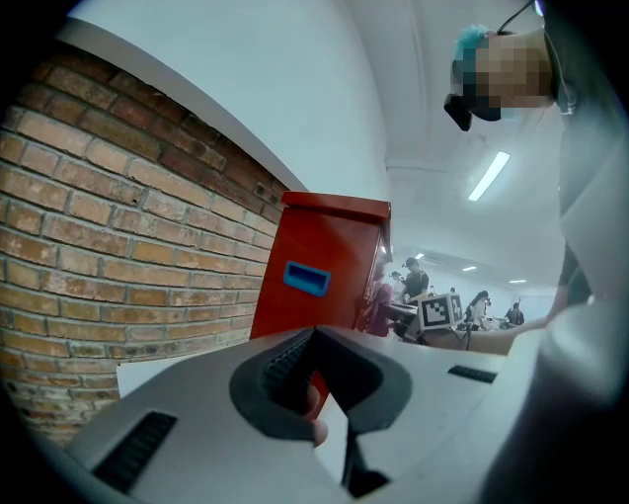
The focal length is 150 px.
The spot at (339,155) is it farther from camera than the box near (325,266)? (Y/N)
Y
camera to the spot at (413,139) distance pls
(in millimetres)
The camera is 1545 mm from the spot at (413,139).
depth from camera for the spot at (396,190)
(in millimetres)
Roughly 2606 mm from the viewpoint.
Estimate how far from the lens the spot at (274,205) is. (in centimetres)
Estimated at 58.3 cm.
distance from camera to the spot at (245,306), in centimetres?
Maybe 56.2 cm.
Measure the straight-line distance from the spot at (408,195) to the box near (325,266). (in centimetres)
approx 322.8 cm
